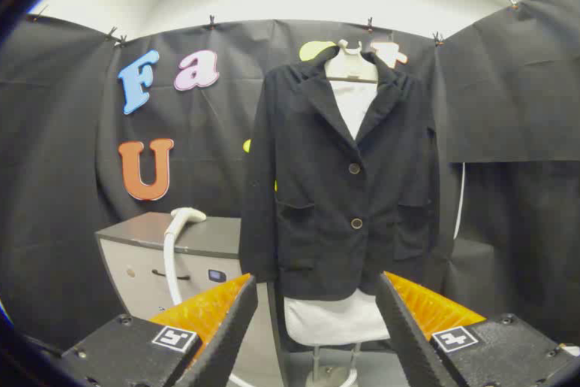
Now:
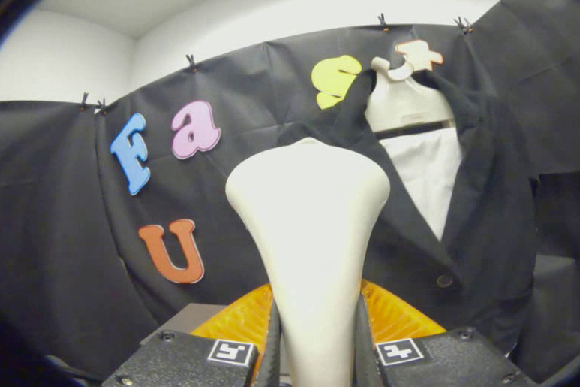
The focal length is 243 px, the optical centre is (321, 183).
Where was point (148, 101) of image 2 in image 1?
[166, 43]
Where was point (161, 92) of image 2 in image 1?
[179, 38]
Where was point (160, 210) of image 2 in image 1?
[145, 130]
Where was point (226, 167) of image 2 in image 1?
[214, 102]
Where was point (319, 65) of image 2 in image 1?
[307, 44]
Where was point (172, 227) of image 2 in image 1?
[152, 144]
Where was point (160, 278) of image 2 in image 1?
[124, 192]
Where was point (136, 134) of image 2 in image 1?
[147, 65]
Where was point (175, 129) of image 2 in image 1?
[182, 67]
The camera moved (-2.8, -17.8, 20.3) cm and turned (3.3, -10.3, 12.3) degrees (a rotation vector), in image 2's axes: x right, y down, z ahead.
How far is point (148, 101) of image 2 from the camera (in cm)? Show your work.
Same point in image 1: (166, 43)
Lens distortion: too large to triangulate
Depth ≈ 73.5 cm
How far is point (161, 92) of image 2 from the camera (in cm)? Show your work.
Same point in image 1: (179, 38)
Lens distortion: too large to triangulate
Depth ≈ 73.6 cm
